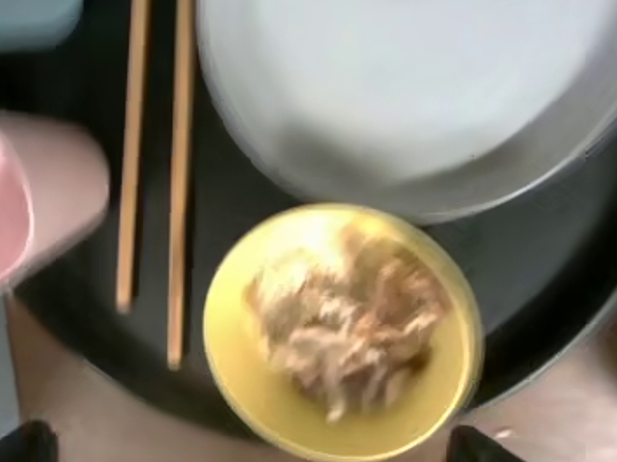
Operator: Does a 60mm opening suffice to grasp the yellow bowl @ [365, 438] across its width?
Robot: no
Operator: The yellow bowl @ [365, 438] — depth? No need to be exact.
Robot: That's 0.25m.
